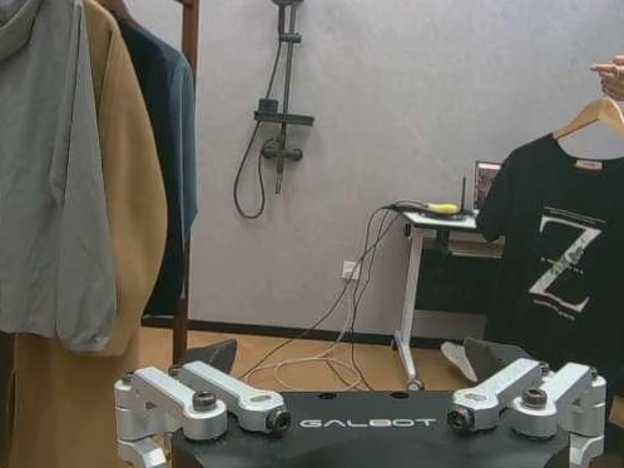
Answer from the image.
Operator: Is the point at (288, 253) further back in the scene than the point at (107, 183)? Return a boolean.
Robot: True
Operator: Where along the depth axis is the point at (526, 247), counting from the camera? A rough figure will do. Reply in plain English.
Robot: It's 1062 millimeters away.
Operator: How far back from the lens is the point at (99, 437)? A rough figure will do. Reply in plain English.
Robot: Looks like 1000 millimeters.
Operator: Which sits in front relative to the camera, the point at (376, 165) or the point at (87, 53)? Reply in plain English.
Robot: The point at (87, 53) is closer to the camera.
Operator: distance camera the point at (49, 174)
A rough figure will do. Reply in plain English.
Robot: Roughly 859 millimeters from the viewpoint.
